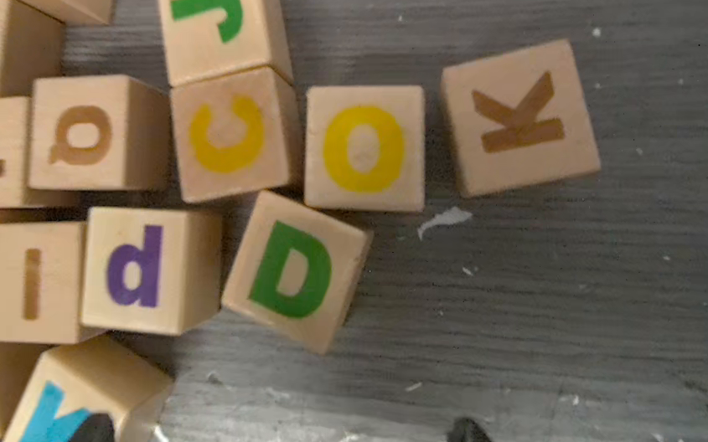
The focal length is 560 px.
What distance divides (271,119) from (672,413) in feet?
0.399

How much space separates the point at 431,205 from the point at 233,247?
0.059m

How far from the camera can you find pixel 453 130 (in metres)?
0.130

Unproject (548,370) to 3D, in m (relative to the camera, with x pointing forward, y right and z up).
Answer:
(0.160, 0.050, -0.035)

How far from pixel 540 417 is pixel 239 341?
84mm

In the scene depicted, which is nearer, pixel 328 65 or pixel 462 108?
pixel 462 108

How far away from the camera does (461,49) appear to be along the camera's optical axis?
15.9 cm

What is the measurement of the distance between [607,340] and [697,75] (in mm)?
69

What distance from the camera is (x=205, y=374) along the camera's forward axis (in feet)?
0.567

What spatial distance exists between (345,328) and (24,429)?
0.087 m

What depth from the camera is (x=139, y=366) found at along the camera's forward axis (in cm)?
16.9

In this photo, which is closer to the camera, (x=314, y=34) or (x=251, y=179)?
(x=251, y=179)

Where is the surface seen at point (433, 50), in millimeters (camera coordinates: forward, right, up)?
(160, 23, 47)

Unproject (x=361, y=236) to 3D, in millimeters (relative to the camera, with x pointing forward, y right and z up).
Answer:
(136, 1, -3)

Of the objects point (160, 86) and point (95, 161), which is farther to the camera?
point (160, 86)

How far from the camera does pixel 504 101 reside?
129mm

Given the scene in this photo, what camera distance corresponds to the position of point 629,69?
0.153 m

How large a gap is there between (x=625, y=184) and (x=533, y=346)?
0.047 metres

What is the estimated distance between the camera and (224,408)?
0.566 ft

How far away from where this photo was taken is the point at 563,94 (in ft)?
0.419

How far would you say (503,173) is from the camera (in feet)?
0.426
